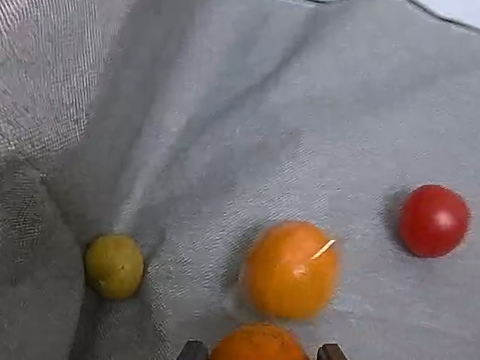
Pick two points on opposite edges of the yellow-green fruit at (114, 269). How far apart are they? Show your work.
Actual size ≈ 2.8 cm
Edges: (114, 233), (114, 300)
Size in pixels = 300 − 233 = 67 px
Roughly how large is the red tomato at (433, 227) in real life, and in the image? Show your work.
Actual size ≈ 3.3 cm
Edges: (433, 184), (433, 258)
Size in pixels = 258 − 184 = 74 px
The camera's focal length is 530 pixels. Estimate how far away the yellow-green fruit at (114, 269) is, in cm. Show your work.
Depth = focal length × actual size / size in pixels = 530 × 2.8 / 67 = 22.1 cm
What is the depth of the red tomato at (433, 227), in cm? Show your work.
Depth = focal length × actual size / size in pixels = 530 × 3.3 / 74 = 23.6 cm
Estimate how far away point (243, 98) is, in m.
0.275
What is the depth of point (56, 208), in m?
0.164
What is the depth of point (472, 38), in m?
0.310
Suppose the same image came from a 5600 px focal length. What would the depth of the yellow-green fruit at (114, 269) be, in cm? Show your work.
Depth = focal length × actual size / size in pixels = 5600 × 2.8 / 67 = 234.0 cm
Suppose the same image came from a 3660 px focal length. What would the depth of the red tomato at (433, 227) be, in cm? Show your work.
Depth = focal length × actual size / size in pixels = 3660 × 3.3 / 74 = 163.2 cm
